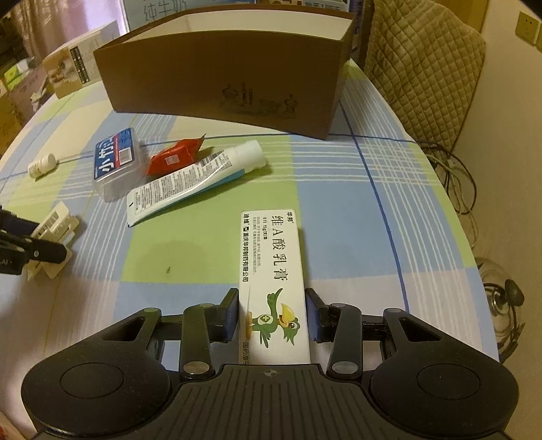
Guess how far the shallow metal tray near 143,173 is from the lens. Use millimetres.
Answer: I can't see the shallow metal tray here.
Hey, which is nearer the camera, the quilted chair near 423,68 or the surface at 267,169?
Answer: the surface at 267,169
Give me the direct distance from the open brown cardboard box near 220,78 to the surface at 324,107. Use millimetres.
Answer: 116 millimeters or so.
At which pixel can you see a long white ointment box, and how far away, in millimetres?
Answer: 271,257, 141 millimeters
